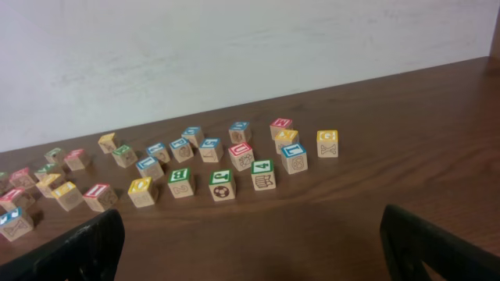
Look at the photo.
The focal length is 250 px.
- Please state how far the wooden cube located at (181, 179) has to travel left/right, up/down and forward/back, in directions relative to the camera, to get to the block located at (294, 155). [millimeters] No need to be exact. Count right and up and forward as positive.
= +159, +34, -3
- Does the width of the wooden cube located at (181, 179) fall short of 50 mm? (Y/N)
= Y.
